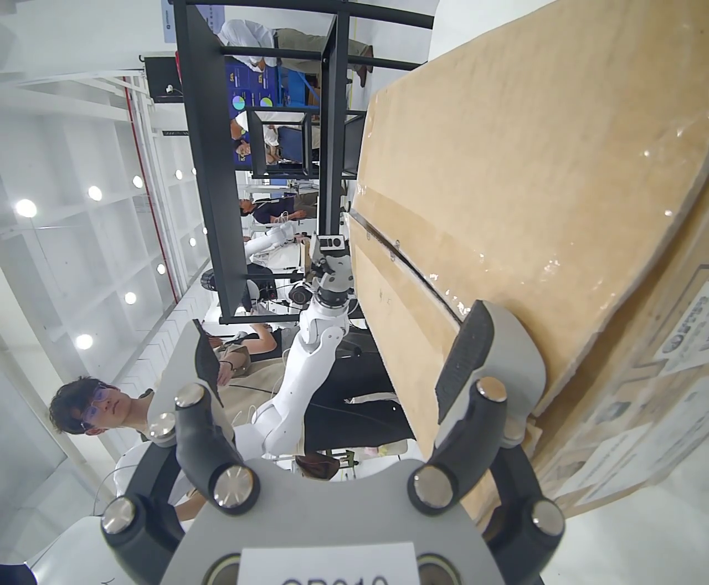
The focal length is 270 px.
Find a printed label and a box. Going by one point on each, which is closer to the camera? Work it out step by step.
Printed label: pixel (373, 563), depth ≈ 4.7 cm
Box: pixel (569, 127), depth ≈ 7.0 cm
Depths: 4.7 < 7.0
Answer: printed label
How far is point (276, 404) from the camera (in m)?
0.624
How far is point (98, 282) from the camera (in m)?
3.666
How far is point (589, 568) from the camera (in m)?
0.213
